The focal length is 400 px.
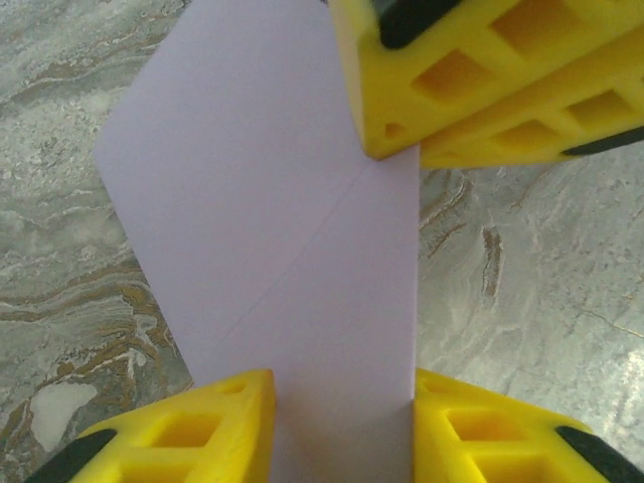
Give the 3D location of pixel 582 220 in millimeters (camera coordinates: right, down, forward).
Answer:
(87, -7, 134)

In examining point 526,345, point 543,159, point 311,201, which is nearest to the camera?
point 543,159

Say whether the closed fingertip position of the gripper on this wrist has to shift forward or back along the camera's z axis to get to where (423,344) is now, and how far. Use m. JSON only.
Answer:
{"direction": "forward", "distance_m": 0.030}

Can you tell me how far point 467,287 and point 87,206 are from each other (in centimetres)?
14.5

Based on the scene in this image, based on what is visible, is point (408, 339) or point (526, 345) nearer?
point (408, 339)

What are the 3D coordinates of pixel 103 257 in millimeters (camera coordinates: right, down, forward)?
(-83, 6, 145)

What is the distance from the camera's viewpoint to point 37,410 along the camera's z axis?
12.5cm

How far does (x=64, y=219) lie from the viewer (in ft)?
0.501

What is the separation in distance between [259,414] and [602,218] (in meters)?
0.128

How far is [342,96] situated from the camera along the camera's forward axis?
0.321ft

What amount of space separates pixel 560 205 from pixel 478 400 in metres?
0.094

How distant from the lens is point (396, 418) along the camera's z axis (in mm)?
83

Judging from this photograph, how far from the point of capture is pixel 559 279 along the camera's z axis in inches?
4.99

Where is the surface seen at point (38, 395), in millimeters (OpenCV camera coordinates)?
(-94, 50, 127)

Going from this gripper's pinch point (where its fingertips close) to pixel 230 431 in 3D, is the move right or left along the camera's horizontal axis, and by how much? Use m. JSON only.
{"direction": "left", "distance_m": 0.017}

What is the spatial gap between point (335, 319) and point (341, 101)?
5.3 cm

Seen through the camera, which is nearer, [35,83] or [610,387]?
[610,387]

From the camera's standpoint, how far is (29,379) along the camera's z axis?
0.424 ft

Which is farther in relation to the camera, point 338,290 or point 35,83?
point 35,83

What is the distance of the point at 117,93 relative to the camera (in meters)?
0.176

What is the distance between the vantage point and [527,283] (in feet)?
0.417

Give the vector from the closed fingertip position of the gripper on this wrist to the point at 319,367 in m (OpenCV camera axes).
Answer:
(-0.003, -0.005, 0.000)

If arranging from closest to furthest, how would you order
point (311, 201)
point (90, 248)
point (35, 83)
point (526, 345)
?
point (311, 201) < point (526, 345) < point (90, 248) < point (35, 83)

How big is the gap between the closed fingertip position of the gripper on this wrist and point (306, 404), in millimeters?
7

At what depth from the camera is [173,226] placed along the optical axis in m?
0.133

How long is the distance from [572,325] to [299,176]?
9.5 centimetres

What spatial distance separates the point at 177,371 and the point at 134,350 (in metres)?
0.017
